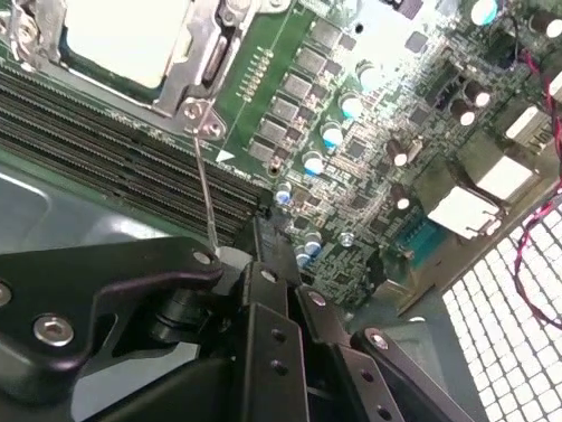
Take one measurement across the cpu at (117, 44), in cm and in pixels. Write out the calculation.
Real size ≈ 4.2 cm
Endpoints: (67, 44), (173, 44)
Size in pixels = 173 - 67 = 106 px
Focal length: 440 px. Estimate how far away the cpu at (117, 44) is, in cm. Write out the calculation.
Depth = focal length · real size / size in pixels = 440 · 4.2 / 106 = 17.4 cm
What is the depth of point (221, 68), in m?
0.176
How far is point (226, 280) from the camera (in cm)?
11.7
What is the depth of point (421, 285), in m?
0.209
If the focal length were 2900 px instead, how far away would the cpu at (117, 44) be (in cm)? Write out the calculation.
Depth = focal length · real size / size in pixels = 2900 · 4.2 / 106 = 114.9 cm
